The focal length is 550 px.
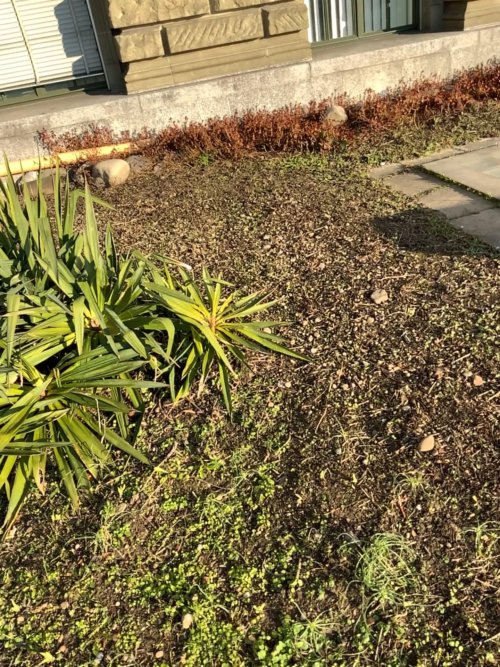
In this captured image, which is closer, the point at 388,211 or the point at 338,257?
the point at 338,257

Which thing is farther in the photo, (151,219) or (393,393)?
(151,219)

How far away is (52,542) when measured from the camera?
168 cm

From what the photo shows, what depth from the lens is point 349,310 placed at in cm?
249

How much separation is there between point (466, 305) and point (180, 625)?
1.71 metres

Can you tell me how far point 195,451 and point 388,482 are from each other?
2.17ft

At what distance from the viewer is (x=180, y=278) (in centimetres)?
264

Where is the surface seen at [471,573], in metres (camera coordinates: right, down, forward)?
(0.57, 0.63, 1.40)

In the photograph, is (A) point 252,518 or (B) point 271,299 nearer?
(A) point 252,518

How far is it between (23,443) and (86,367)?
34 centimetres

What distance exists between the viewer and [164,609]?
1453 millimetres

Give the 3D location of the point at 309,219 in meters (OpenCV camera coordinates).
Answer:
(0.39, -0.69, 3.53)

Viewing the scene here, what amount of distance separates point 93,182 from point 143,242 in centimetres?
152

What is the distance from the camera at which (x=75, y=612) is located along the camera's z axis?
149 cm

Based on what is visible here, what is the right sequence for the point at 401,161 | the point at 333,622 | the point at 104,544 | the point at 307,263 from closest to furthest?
the point at 333,622 < the point at 104,544 < the point at 307,263 < the point at 401,161

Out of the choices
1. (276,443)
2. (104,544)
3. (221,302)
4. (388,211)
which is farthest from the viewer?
(388,211)

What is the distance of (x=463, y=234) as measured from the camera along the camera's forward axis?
3039 mm

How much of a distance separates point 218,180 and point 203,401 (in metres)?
2.77

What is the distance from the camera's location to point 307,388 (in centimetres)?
207

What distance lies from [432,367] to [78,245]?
1492 mm

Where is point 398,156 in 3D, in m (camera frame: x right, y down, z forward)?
(1.24, -1.40, 4.55)

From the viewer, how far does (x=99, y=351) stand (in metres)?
2.13

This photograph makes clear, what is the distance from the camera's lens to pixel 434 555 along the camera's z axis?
146cm
